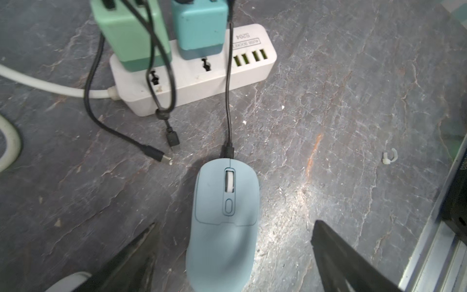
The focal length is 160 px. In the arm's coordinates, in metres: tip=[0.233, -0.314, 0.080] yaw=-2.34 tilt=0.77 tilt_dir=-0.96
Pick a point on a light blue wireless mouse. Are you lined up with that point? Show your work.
Light blue wireless mouse: at (225, 214)
Going straight down, the gripper lands at: (227, 222)
Error right in the image ≈ -0.002 m
Error up in the image ≈ 0.005 m
Image right, in the arm's axes = (cos(yaw), sin(yaw)) = (cos(-2.34), sin(-2.34)) = (-0.696, -0.718)
Image up, in the arm's axes = (-sin(yaw), cos(yaw)) = (0.718, -0.696)
Move = error right * image right + error up * image up = -0.002 * (-0.696, -0.718) + 0.005 * (0.718, -0.696) = (0.005, -0.002) m
Target = tip + move = (0.233, -0.314) + (0.005, -0.002) = (0.238, -0.316) m
Length of the move = sqrt(0.005^2 + (-0.002)^2) = 0.005 m
Lined up (within 0.02 m)? 0.005 < 0.02, so yes
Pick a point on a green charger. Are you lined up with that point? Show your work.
Green charger: at (126, 32)
Going straight down, the gripper lands at: (227, 222)
Error right in the image ≈ -0.076 m
Error up in the image ≈ 0.119 m
Image right, in the arm's axes = (cos(yaw), sin(yaw)) = (cos(-2.34), sin(-2.34)) = (-0.696, -0.718)
Image up, in the arm's axes = (-sin(yaw), cos(yaw)) = (0.718, -0.696)
Move = error right * image right + error up * image up = -0.076 * (-0.696, -0.718) + 0.119 * (0.718, -0.696) = (0.138, -0.028) m
Target = tip + move = (0.233, -0.314) + (0.138, -0.028) = (0.371, -0.342) m
Length of the move = sqrt(0.138^2 + (-0.028)^2) = 0.141 m
Lined up (within 0.02 m)? 0.141 >= 0.02, so no
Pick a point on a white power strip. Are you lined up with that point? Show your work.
White power strip: at (192, 75)
Going straight down, the gripper lands at: (227, 222)
Error right in the image ≈ -0.035 m
Error up in the image ≈ 0.119 m
Image right, in the arm's axes = (cos(yaw), sin(yaw)) = (cos(-2.34), sin(-2.34)) = (-0.696, -0.718)
Image up, in the arm's axes = (-sin(yaw), cos(yaw)) = (0.718, -0.696)
Move = error right * image right + error up * image up = -0.035 * (-0.696, -0.718) + 0.119 * (0.718, -0.696) = (0.110, -0.058) m
Target = tip + move = (0.233, -0.314) + (0.110, -0.058) = (0.343, -0.372) m
Length of the move = sqrt(0.110^2 + (-0.058)^2) = 0.124 m
Lined up (within 0.02 m)? 0.124 >= 0.02, so no
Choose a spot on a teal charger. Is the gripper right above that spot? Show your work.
Teal charger: at (199, 25)
Going straight down, the gripper lands at: (227, 222)
Error right in the image ≈ -0.028 m
Error up in the image ≈ 0.136 m
Image right, in the arm's axes = (cos(yaw), sin(yaw)) = (cos(-2.34), sin(-2.34)) = (-0.696, -0.718)
Image up, in the arm's axes = (-sin(yaw), cos(yaw)) = (0.718, -0.696)
Move = error right * image right + error up * image up = -0.028 * (-0.696, -0.718) + 0.136 * (0.718, -0.696) = (0.117, -0.075) m
Target = tip + move = (0.233, -0.314) + (0.117, -0.075) = (0.350, -0.389) m
Length of the move = sqrt(0.117^2 + (-0.075)^2) = 0.139 m
Lined up (within 0.02 m)? 0.139 >= 0.02, so no
